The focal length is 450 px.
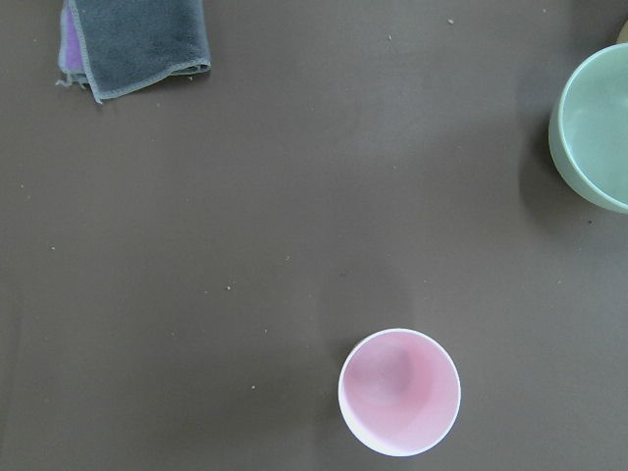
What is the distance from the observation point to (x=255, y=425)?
0.36 meters

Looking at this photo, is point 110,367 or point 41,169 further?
point 41,169

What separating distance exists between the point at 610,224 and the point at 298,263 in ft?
0.87

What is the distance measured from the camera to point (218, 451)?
14.04 inches

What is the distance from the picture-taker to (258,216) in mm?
383

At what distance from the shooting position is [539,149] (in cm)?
39.0

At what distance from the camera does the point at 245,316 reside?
372 millimetres

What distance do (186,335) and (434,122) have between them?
0.905 ft

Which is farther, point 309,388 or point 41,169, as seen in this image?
point 41,169

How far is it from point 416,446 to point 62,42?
43.2cm

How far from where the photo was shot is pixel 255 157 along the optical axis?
0.39 m

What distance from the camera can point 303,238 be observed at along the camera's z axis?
381 mm

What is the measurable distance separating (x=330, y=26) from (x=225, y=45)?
0.313ft

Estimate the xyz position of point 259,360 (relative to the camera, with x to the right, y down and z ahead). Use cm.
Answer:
(-4.5, 10.2, 36.7)

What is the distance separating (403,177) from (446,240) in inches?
2.56

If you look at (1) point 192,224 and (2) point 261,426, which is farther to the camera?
(1) point 192,224

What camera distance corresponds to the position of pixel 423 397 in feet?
1.09

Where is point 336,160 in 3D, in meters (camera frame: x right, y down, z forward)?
(0.018, -0.063, 0.390)

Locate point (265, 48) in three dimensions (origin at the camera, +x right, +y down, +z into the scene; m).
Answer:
(-0.044, -0.166, 0.405)

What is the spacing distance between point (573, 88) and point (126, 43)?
1.219ft

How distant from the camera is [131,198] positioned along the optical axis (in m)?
0.39
